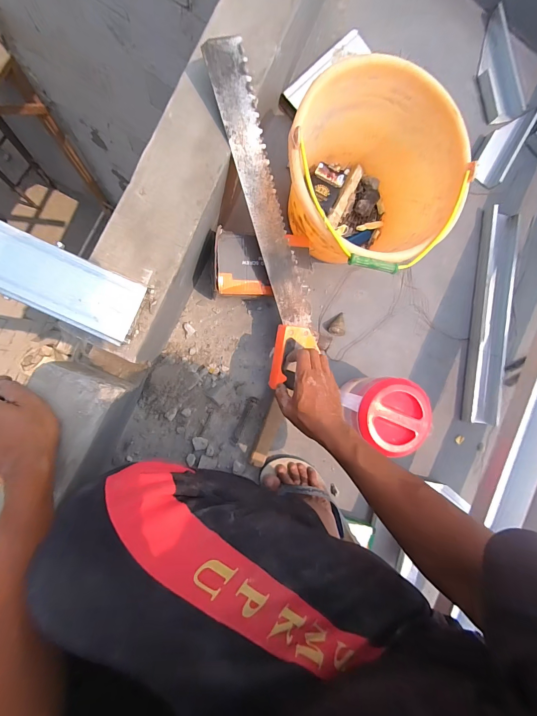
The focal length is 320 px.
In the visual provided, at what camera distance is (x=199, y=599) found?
0.228m

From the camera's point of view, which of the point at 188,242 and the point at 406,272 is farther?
the point at 406,272

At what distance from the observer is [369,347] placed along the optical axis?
2.347 ft

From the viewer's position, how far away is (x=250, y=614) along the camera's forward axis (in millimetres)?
241

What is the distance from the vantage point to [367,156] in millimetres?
652

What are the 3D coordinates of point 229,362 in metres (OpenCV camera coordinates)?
(-0.081, 0.010, 0.658)

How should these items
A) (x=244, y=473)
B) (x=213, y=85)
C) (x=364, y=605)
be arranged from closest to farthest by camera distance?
(x=364, y=605) < (x=213, y=85) < (x=244, y=473)

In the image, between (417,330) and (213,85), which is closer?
(213,85)

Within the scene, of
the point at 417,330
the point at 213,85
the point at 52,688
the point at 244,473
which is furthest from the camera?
the point at 417,330

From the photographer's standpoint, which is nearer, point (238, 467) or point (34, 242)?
point (34, 242)

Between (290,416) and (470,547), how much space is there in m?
0.260

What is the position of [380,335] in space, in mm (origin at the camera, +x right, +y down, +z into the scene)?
(251, -50, 715)

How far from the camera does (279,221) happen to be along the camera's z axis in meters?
0.520

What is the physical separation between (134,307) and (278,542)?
304 mm

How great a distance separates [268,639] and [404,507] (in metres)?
0.204

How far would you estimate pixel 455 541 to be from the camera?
0.324 metres

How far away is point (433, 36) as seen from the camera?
77.7 centimetres

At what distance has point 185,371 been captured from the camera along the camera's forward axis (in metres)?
0.628

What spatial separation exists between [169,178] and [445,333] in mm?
664

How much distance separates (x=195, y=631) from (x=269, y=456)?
1.419 ft

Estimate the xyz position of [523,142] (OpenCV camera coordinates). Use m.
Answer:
(0.605, -0.511, 0.755)

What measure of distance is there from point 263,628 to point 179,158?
0.529m

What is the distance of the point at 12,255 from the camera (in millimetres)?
357
